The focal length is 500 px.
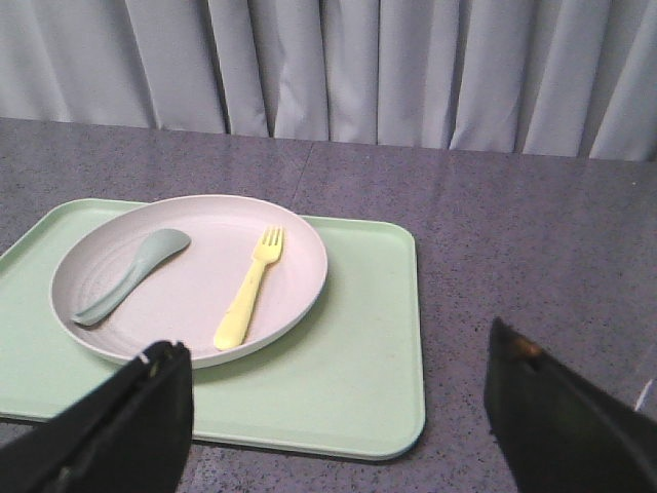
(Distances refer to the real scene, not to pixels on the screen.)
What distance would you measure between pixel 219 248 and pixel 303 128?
29.8 centimetres

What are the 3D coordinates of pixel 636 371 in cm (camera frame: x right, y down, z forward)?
(23.4, 10.3, 38.3)

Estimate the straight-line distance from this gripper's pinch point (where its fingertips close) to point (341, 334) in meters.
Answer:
0.292

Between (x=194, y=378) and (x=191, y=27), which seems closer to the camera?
(x=194, y=378)

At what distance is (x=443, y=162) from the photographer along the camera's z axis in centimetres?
68.4

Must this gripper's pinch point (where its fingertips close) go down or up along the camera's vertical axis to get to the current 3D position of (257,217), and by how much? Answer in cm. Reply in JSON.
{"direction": "up", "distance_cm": 5.0}

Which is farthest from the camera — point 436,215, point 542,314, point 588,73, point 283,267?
point 588,73

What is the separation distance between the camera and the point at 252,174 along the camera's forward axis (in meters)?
0.643

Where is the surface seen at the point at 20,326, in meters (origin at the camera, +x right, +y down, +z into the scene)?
(-0.243, 0.073, 0.406)

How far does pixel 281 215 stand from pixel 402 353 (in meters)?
0.191

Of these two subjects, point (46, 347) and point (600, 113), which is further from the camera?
point (600, 113)

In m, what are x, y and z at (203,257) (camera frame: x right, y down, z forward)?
(-0.116, 0.022, 0.481)

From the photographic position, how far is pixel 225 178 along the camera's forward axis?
634 mm

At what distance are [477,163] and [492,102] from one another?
0.082m

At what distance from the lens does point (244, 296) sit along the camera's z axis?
0.426m

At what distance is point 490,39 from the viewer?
0.627 metres

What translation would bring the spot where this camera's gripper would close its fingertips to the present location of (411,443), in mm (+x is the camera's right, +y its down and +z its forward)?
(50, 97, 198)

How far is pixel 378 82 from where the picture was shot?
0.687 m

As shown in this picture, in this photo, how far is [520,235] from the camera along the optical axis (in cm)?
53.7

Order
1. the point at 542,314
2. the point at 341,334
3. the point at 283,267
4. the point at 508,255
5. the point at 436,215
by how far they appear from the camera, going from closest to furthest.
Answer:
the point at 341,334, the point at 542,314, the point at 283,267, the point at 508,255, the point at 436,215

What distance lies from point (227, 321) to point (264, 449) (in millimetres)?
110

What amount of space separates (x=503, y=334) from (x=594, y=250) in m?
0.469

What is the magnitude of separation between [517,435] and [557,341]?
1.133 feet

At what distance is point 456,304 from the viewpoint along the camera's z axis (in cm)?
44.2

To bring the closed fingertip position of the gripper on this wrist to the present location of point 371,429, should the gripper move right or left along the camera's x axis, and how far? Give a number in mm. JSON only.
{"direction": "right", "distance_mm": 27}

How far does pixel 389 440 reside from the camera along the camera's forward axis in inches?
12.80

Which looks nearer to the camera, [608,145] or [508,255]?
[508,255]
